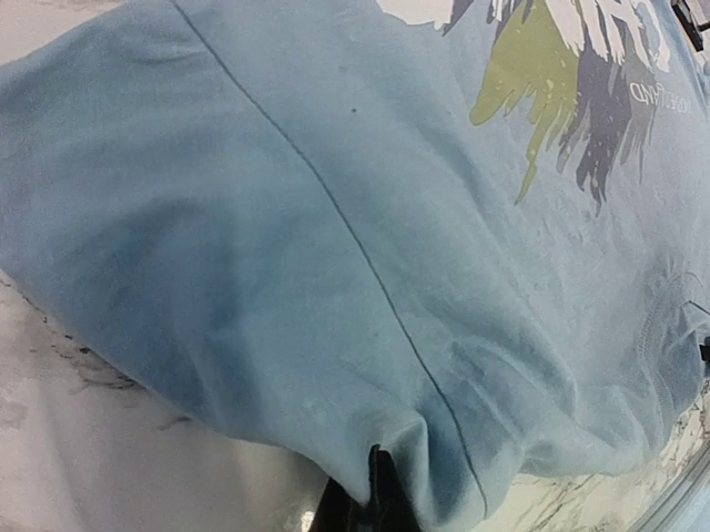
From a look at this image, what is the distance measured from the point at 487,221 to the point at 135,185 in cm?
10.5

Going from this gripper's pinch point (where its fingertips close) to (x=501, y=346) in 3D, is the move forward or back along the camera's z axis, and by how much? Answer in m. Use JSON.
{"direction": "forward", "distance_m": 0.025}

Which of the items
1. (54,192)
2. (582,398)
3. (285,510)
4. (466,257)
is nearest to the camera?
(54,192)

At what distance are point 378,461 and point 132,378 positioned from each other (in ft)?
0.212

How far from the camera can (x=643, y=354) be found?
0.154 metres

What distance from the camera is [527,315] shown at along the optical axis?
0.404ft

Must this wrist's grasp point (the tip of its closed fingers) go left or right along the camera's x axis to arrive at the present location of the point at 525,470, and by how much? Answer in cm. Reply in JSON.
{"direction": "right", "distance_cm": 6.4}

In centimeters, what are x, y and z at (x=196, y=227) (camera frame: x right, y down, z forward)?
(-4.0, -1.1, 8.5)

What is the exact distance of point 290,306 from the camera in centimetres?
9.3

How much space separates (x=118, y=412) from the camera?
78 millimetres

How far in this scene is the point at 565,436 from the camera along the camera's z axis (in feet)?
0.425

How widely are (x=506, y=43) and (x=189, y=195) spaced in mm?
136

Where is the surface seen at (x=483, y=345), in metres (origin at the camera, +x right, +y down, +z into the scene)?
(0.039, 0.023, 0.115)

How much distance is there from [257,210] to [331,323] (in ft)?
0.114

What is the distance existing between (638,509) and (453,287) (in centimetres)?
23.6

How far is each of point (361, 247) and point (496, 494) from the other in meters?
0.101

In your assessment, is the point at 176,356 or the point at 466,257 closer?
the point at 176,356

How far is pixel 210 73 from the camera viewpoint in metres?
0.086

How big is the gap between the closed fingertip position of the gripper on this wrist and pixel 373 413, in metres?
0.016

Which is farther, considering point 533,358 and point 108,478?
point 533,358

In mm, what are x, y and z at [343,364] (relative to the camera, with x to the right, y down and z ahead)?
(-5, 24, 97)

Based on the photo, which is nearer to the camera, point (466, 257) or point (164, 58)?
point (164, 58)

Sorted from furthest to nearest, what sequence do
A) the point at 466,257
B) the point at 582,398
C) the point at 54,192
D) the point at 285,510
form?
the point at 582,398 → the point at 466,257 → the point at 285,510 → the point at 54,192

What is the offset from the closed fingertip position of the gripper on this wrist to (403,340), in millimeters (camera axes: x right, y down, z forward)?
(11, -34, 12)

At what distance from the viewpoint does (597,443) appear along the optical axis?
0.458 feet

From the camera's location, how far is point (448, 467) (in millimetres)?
104

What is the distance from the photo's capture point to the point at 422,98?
0.363 ft
